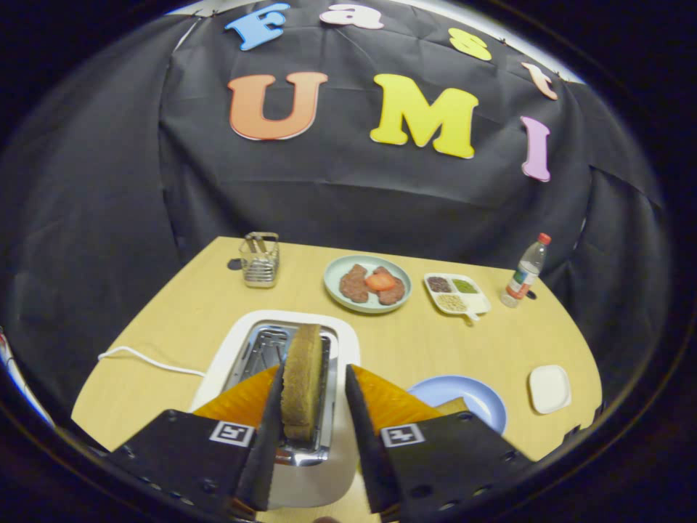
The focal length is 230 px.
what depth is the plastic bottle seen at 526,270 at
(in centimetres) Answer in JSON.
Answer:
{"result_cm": 45.7}
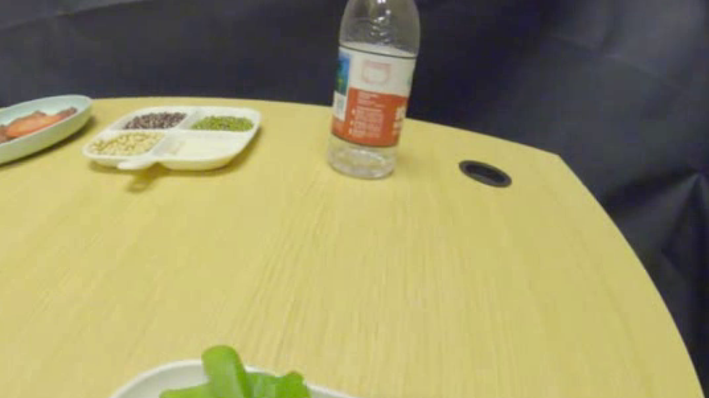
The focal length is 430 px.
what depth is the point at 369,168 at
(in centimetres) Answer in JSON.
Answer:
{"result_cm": 37.8}
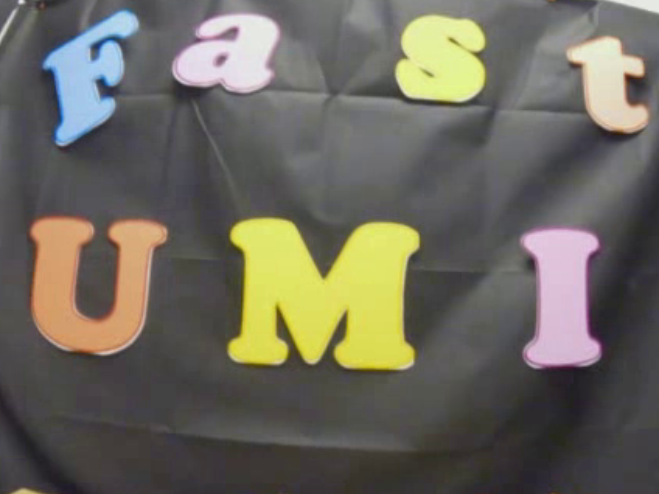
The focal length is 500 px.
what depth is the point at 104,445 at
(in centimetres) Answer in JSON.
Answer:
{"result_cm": 89.3}
